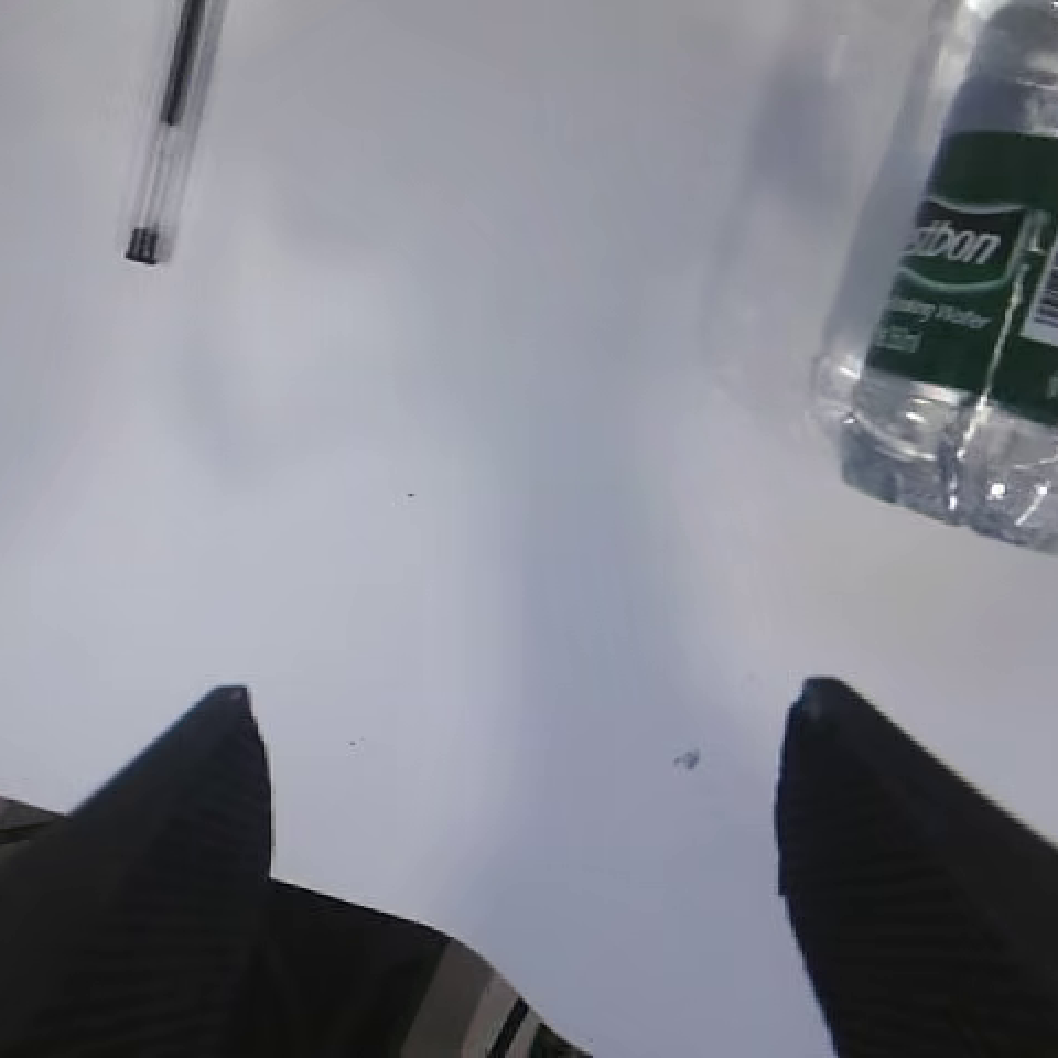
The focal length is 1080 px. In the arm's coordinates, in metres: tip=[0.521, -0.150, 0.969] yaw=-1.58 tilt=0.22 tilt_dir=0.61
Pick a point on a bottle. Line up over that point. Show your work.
Bottle: at (986, 413)
Spot straight below the gripper: (587, 422)
Offset right in the image ≈ 0.085 m
Offset up in the image ≈ 0.014 m
Image right, in the arm's axes = (cos(yaw), sin(yaw)) = (cos(-1.58), sin(-1.58)) = (-0.009, -1.000)
Image up, in the arm's axes = (-sin(yaw), cos(yaw)) = (1.000, -0.009)
Move = offset right × image right + offset up × image up = 0.085 × (-0.009, -1.000) + 0.014 × (1.000, -0.009) = (0.013, -0.085) m
Target = tip + move = (0.521, -0.150) + (0.013, -0.085) = (0.534, -0.235) m
Distance to move = √(0.013² + (-0.085)²) = 0.086 m
Already lined up (within 0.02 m)? 0.086 ≥ 0.02, so no
